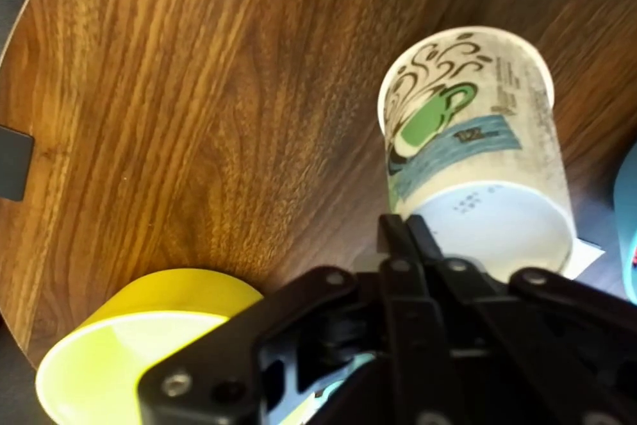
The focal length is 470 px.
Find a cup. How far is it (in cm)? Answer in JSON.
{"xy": [471, 116], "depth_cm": 17.2}
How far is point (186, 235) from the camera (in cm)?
31.5
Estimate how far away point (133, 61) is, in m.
0.241
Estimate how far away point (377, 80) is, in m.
0.256
